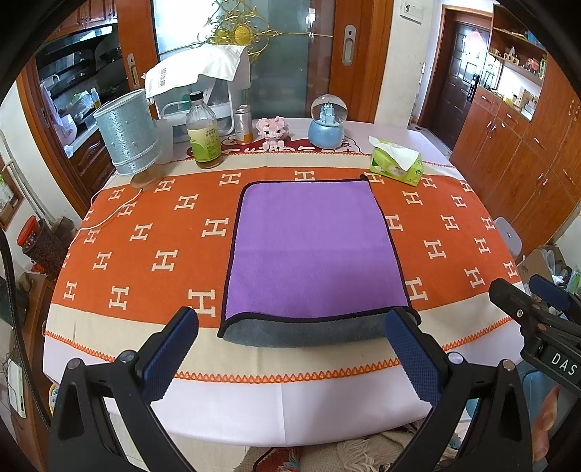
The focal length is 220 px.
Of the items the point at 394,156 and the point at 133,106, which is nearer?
the point at 133,106

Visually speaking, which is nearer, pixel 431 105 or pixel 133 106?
pixel 133 106

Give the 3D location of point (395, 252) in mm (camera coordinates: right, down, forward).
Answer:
(196, 12, 377)

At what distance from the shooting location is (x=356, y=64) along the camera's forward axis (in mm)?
557

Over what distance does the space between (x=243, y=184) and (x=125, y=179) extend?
1.300ft

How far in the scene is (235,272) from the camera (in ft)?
1.145

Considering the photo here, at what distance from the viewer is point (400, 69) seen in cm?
53.8

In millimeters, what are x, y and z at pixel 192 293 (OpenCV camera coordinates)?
(-154, 76, 329)

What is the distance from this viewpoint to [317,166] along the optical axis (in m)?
0.526

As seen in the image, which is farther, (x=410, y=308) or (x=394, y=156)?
(x=394, y=156)

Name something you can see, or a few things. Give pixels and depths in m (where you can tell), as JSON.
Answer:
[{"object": "snow globe", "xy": [327, 123], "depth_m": 0.531}, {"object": "purple towel", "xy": [312, 247], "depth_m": 0.380}, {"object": "silver lamp", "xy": [127, 138], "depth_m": 0.349}, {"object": "pink toy", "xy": [272, 129], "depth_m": 0.538}, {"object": "lamp cord", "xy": [101, 223]}, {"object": "green tissue box", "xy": [393, 165], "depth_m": 0.472}]

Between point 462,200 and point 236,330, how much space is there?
646 mm

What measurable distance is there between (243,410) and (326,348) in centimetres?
14.5

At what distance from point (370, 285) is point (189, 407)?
1.093 ft

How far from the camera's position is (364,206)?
1.436 feet

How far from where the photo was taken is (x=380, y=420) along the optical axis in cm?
21.9

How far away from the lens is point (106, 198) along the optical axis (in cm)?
47.1

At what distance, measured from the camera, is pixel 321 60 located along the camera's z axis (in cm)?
57.0
